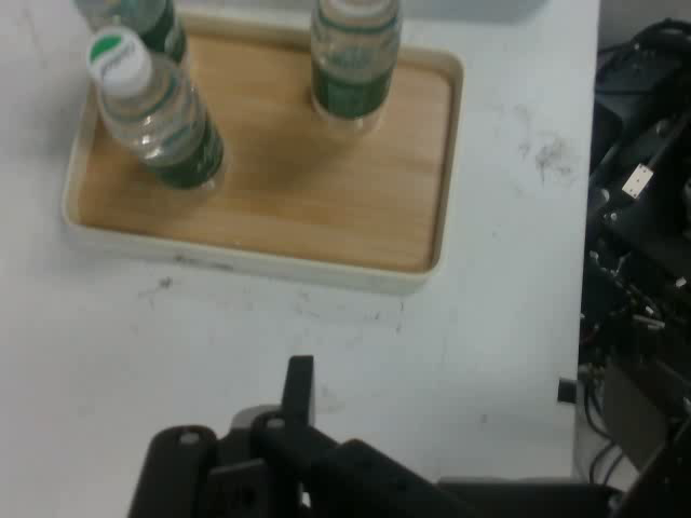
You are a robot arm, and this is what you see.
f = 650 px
Tell me the distance from the viewpoint to the spot at pixel (299, 154). No need to be exact.
Answer:
53 centimeters.
Tell me the distance from the viewpoint to the spot at pixel (160, 237). No need to be exact.
Answer:
51 centimeters.
Tell me the distance from the viewpoint to the spot at pixel (236, 118). No need to be exact.
Answer:
53 centimeters.
Tell me the distance from the viewpoint to the spot at pixel (233, 97). No need to be exact.
Answer:
53 centimeters.
Tell me the distance from the viewpoint to the spot at pixel (637, 22). No need to be exact.
Answer:
110 centimeters.
Tell me the distance from the viewpoint to the spot at pixel (111, 438). No need to be exact.
Answer:
49 centimeters.
